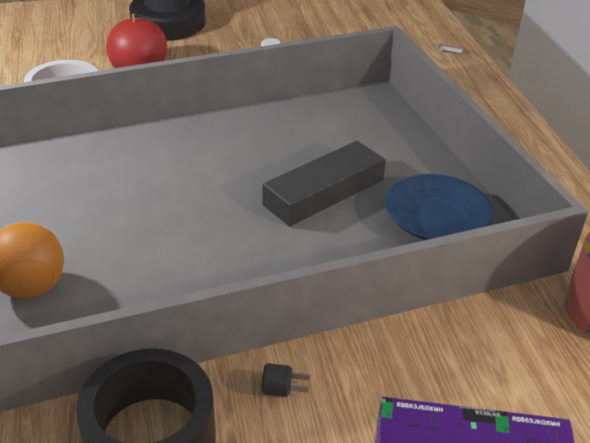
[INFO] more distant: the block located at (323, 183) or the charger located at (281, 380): The block.
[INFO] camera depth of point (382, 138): 36.9 in.
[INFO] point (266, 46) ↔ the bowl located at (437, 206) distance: 11.8 in.
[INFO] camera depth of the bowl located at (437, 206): 32.8 in.
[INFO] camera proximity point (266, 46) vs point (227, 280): Point (227, 280).
